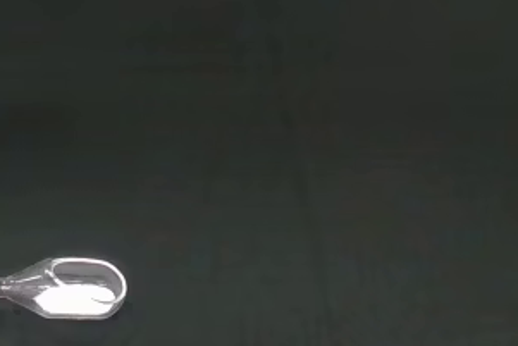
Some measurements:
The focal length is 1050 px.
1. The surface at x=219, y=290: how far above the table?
About 0.000 meters
